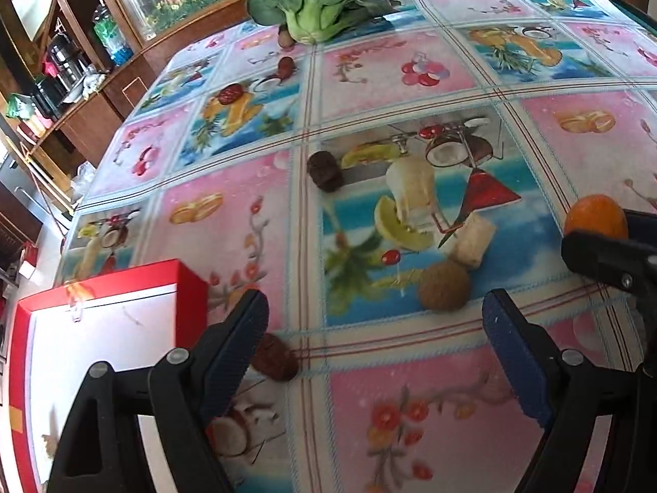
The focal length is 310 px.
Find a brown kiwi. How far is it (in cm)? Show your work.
Location: (443, 285)
Edges: (417, 284), (471, 284)
Size in pixels = 471 − 417 = 54 px
Physical size ≈ 2.2 cm
Distance = focal length × physical size ÷ size in pixels = 310 × 2.2 ÷ 54 = 12.6 cm
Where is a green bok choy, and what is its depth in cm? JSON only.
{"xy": [317, 2], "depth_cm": 28.0}
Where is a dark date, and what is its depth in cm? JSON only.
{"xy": [275, 363], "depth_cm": 11.7}
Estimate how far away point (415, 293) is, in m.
0.138
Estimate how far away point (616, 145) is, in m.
0.159
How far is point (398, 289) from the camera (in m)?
0.140
